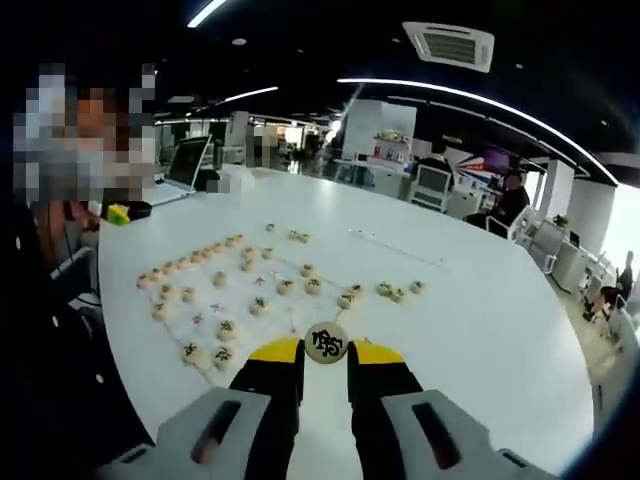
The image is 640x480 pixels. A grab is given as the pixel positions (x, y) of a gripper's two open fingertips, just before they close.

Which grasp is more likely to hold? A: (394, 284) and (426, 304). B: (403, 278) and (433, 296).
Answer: B

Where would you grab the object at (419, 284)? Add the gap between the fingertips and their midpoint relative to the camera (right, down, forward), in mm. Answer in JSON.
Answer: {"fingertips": [[406, 284], [427, 292]], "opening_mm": 44, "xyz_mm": [167, 86, 355]}

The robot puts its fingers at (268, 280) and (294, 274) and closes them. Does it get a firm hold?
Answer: No

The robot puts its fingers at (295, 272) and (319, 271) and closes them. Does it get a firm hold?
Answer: Yes

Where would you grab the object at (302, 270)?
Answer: [[294, 270], [319, 273]]

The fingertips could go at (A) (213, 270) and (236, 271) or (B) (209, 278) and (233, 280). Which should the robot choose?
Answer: B

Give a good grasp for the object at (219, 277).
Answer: [[209, 278], [231, 281]]

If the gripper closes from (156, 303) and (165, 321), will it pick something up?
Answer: Yes

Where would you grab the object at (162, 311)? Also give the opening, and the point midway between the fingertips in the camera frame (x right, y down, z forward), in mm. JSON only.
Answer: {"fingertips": [[156, 302], [166, 321]], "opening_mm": 48, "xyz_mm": [-230, 99, 218]}

